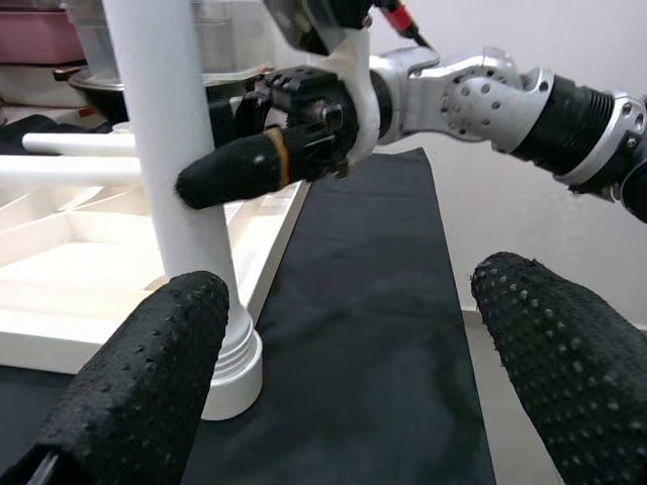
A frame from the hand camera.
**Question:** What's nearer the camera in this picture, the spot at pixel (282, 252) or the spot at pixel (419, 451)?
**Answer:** spot at pixel (419, 451)

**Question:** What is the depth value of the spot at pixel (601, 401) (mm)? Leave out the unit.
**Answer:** 62

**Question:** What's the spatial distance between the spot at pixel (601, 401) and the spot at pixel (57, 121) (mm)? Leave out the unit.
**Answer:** 968

